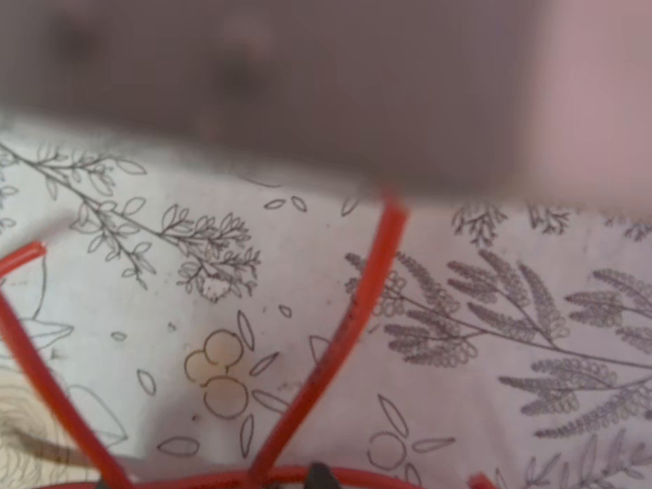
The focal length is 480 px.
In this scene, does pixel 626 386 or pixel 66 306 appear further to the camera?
pixel 626 386

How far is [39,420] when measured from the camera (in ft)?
0.301

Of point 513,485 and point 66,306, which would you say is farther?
point 513,485

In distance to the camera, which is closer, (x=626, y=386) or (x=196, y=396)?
(x=196, y=396)

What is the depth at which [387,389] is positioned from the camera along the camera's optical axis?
110 mm

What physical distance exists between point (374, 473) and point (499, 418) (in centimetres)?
2.9

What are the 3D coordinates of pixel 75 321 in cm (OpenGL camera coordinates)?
(-5.3, -1.6, -9.2)

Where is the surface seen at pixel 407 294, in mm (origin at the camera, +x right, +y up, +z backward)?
(16, -10, -110)

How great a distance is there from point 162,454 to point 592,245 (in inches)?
4.02

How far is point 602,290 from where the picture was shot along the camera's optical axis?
120 mm

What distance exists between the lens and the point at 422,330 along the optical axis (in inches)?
4.37

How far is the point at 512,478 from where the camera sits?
118 mm

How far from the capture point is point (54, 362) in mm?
92

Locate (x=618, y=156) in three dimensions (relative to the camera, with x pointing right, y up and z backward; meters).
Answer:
(0.060, 0.018, -0.118)

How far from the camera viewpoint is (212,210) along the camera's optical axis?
98 mm

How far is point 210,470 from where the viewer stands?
0.102 metres

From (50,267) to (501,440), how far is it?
104 mm

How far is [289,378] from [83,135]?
0.064 m

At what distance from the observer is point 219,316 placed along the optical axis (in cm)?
10.0

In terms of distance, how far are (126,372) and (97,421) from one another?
0.012m

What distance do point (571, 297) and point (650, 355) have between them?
22 millimetres
